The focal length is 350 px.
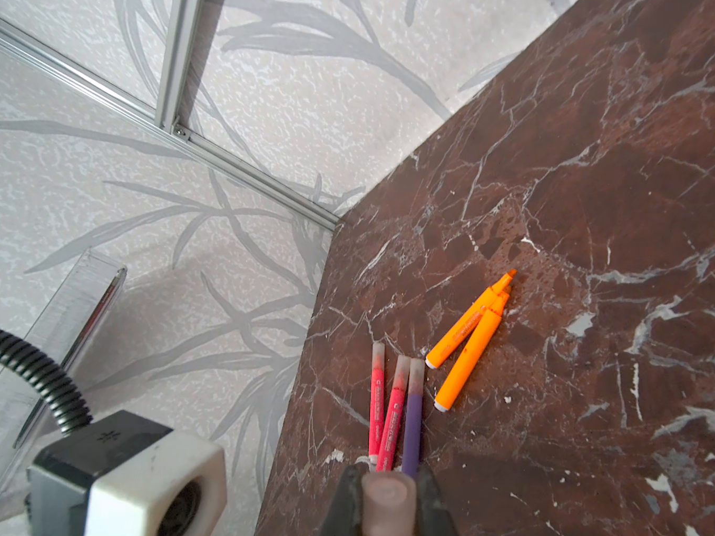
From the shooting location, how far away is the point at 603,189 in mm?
274

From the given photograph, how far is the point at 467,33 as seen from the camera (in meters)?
0.49

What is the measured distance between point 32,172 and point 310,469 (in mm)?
641

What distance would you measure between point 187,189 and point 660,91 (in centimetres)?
76.0

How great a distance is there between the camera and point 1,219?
59.4 centimetres

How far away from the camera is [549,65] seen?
0.40m

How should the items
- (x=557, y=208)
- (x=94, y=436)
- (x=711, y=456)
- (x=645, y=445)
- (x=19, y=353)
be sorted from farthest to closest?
(x=557, y=208) > (x=645, y=445) > (x=711, y=456) > (x=19, y=353) > (x=94, y=436)

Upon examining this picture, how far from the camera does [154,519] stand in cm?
9.7

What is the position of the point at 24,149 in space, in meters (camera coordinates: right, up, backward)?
(-0.549, 0.183, -0.636)

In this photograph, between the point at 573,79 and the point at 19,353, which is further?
the point at 573,79

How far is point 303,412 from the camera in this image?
592 mm

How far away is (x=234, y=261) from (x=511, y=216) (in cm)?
58.0

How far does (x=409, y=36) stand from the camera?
1.700ft

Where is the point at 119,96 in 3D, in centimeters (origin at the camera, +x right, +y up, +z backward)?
(-44.3, 30.0, -71.1)

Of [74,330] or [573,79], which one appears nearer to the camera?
[573,79]

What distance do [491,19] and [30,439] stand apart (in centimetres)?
78.3

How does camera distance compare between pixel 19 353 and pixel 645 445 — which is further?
pixel 645 445

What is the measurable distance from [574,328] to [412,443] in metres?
0.18

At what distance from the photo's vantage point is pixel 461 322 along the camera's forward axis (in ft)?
1.10

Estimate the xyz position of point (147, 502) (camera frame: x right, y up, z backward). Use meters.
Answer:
(-0.055, -0.058, -0.096)

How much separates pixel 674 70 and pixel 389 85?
15.69 inches

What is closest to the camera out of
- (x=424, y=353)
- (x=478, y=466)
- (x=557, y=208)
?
(x=478, y=466)

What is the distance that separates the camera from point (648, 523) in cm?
17.3
